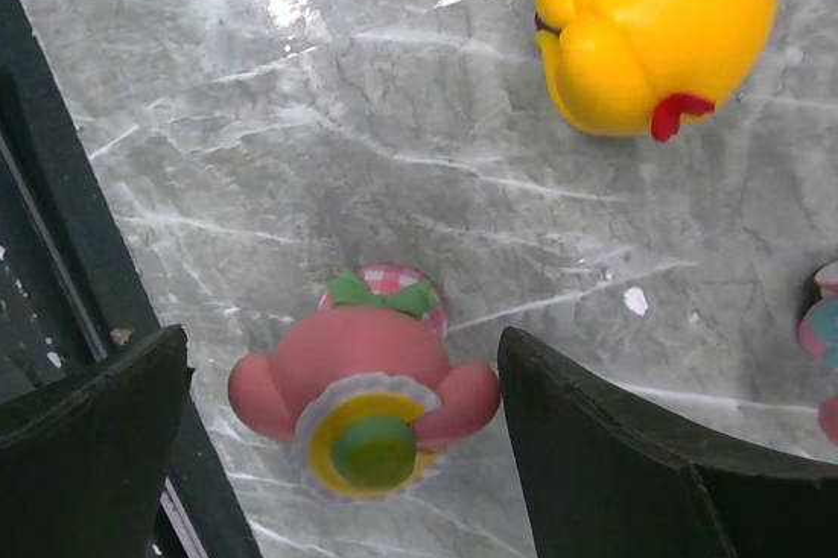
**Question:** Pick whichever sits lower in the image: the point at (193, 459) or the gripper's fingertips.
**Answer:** the point at (193, 459)

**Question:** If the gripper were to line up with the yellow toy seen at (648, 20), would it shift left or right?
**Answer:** right

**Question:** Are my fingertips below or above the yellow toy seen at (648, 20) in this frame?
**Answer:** below

